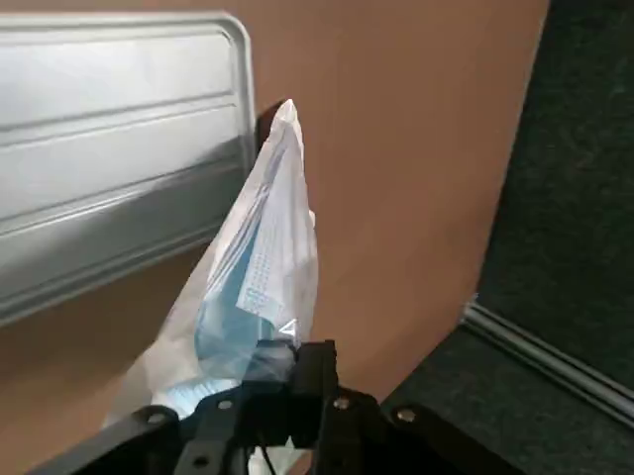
I'd like the distance from the camera to the surface at <89, 195>. Give it in cm. Digits only.
=> 21.2
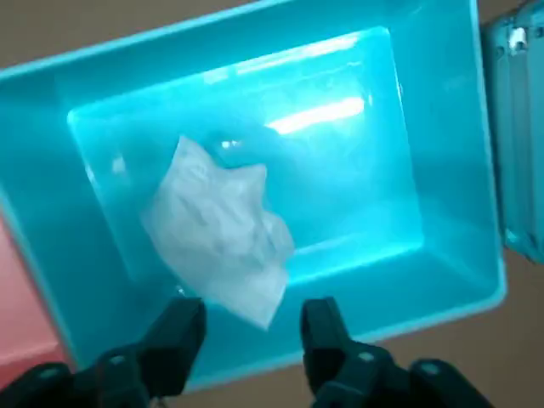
I'd like the distance from the camera to the surface at <115, 299>. Give it in cm. Digits only.
=> 29.8
